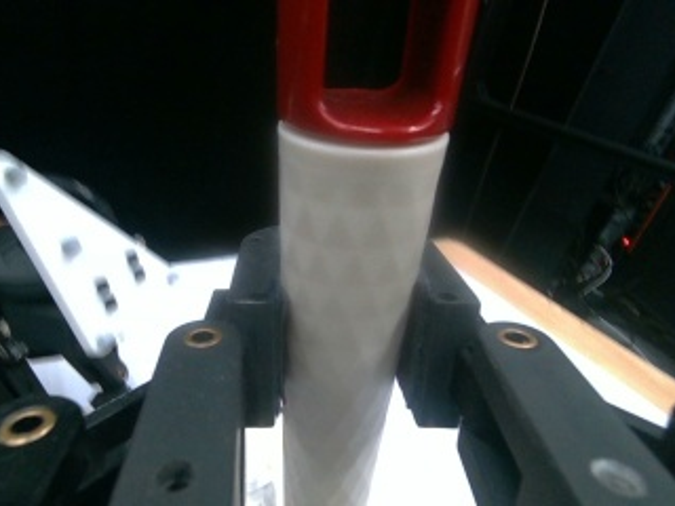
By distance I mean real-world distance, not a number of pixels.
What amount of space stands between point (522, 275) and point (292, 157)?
5.015 ft

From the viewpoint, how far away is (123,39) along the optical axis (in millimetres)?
951

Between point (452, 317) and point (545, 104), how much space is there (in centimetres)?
144.3

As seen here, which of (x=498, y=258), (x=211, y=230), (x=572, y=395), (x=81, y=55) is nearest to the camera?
(x=572, y=395)

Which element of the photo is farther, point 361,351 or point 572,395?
point 361,351

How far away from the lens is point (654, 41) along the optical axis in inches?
48.98

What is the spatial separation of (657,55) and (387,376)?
1.52 metres

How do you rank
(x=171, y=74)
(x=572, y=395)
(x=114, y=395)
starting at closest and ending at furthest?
1. (x=572, y=395)
2. (x=114, y=395)
3. (x=171, y=74)

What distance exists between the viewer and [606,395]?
1.285 ft

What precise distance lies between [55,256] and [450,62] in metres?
0.13

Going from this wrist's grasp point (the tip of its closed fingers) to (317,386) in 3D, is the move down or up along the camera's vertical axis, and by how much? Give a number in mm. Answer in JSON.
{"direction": "down", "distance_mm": 19}

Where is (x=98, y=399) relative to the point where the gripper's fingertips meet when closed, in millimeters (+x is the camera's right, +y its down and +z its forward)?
(-124, 71, 117)

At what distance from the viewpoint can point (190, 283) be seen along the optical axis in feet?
1.30

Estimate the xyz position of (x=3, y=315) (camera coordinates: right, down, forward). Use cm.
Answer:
(-12.8, 2.4, 16.4)

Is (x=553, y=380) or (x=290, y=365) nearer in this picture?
(x=553, y=380)

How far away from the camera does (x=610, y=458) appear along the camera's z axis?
0.05m

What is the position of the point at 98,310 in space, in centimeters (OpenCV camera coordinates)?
(-8.3, 2.0, 15.1)

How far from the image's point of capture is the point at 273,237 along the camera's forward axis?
10.4 centimetres

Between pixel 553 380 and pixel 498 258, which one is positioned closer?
pixel 553 380

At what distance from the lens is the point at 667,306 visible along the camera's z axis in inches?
67.37

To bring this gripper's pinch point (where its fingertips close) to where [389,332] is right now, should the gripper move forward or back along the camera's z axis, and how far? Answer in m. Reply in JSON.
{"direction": "back", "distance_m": 0.029}

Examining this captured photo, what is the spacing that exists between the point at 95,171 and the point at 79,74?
8.45 inches

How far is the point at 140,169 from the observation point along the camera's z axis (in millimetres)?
1087

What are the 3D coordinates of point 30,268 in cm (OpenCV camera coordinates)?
(-10.6, 0.6, 14.9)

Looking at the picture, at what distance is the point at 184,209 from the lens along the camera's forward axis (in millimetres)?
1204

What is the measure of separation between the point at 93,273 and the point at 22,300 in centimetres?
2.7

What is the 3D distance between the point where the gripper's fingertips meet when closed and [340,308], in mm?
35
